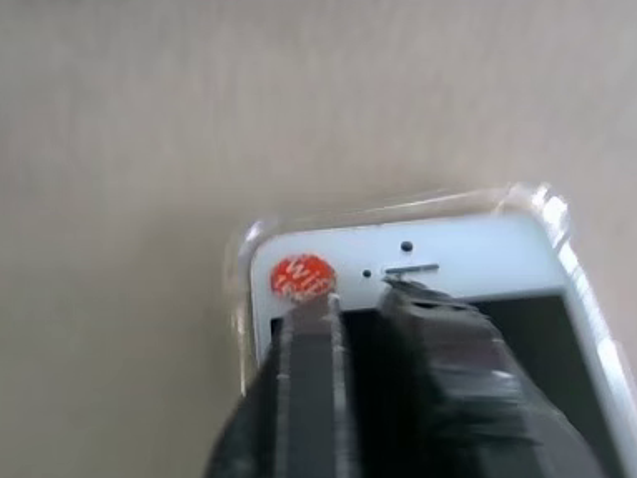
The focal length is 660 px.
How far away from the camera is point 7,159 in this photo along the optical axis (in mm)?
132

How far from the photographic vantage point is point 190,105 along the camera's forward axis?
0.468 feet

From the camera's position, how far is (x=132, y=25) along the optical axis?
0.15 m

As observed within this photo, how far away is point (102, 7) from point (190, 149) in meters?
0.04

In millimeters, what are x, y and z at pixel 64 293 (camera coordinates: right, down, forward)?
(-47, 10, 120)

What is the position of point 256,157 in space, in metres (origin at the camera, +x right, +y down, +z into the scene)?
(-0.013, -0.017, 0.137)

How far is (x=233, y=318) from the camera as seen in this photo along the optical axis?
12.0cm

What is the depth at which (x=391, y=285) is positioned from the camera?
0.11 meters

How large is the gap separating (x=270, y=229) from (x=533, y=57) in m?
0.08

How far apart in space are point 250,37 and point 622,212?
90 millimetres

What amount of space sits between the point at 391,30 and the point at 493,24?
2.4 centimetres

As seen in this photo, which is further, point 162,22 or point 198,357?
point 162,22

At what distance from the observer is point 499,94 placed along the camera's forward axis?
14.9 cm

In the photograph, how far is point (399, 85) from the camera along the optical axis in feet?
0.49

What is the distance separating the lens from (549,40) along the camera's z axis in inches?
6.19

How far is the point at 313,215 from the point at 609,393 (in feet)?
0.20

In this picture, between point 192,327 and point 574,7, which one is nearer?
point 192,327

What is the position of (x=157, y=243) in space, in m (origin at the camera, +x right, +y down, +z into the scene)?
(-0.031, 0.001, 0.126)

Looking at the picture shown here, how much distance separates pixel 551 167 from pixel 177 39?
8.8 centimetres

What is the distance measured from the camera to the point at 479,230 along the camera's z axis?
0.12 meters

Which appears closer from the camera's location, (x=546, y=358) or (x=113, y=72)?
(x=546, y=358)
